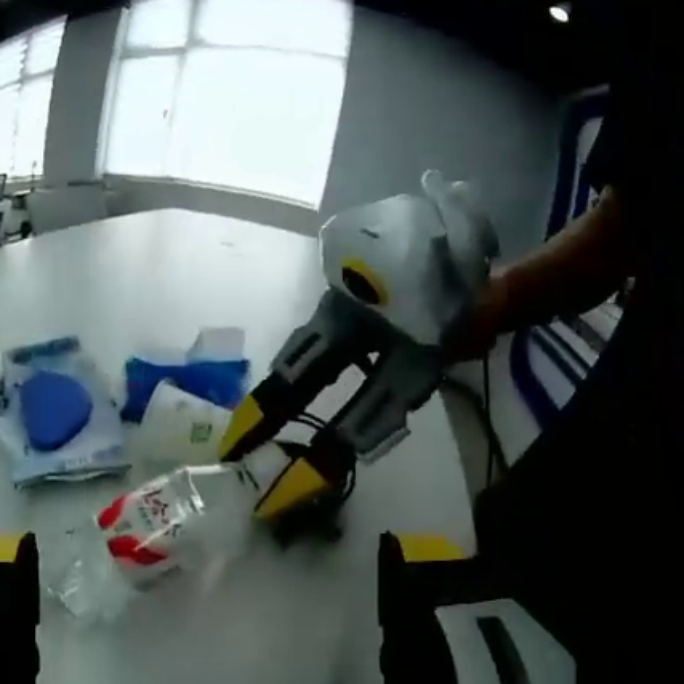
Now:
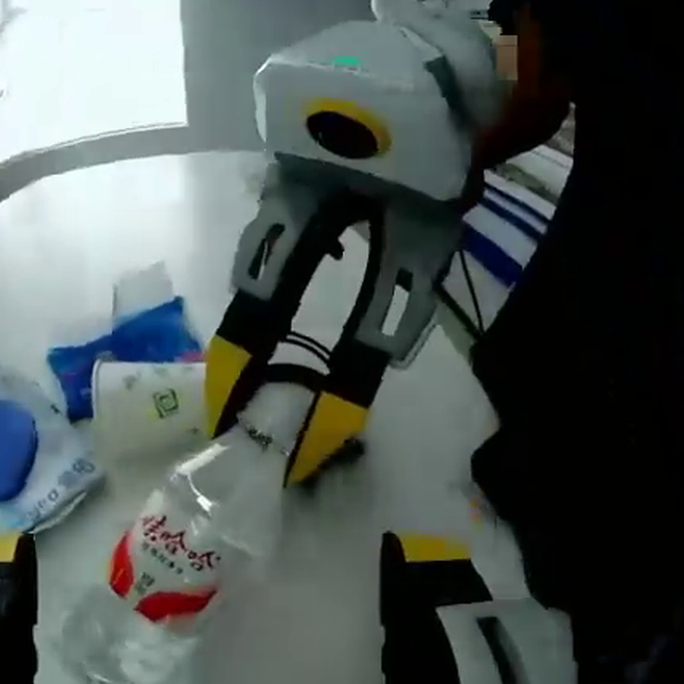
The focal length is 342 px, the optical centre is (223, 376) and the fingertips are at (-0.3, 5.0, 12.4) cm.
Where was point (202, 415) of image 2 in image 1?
[216, 448]
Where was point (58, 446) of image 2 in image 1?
[103, 430]
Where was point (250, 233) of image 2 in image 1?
[298, 333]
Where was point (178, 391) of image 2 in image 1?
[214, 428]
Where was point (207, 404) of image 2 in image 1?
[222, 441]
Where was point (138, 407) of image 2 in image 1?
[178, 428]
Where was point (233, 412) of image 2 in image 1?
[239, 452]
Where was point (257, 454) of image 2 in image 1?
[238, 482]
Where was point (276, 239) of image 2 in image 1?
[312, 343]
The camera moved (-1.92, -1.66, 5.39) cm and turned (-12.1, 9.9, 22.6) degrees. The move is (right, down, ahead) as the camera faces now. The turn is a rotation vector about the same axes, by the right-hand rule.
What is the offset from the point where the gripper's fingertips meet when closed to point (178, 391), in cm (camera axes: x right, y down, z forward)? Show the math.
Same point in image 1: (214, 428)
Lens distortion: small
With the camera's turn undone = (214, 428) rotated by (12.1, -9.9, -22.6) degrees = (163, 368)
Shift in y = 368 - 391 = -23 px
Pixels from centre = 368 - 376 = -8 px
Depth = (focal length * move down - pixels from centre * move ahead) / shift = (342 * (-1.66) - (-8) * 5.39) / (-23) = (-567.72 - (-43.12)) / (-23) = -524.6 / (-23) = 22.8 cm
Right of the camera = (x - centre x) * depth / focal length = (178 - 223) * 22.8 / 342 = -3.0 cm
Down from the camera = (y - centre y) * depth / focal length = (391 - 376) * 22.8 / 342 = 1.0 cm
Offset = (right, down, depth) - fingertips = (-3.0, 1.0, 22.8) - (-0.3, 5.0, 12.4) = (-2.7, -4.0, 10.4) cm
Between the fingers? no
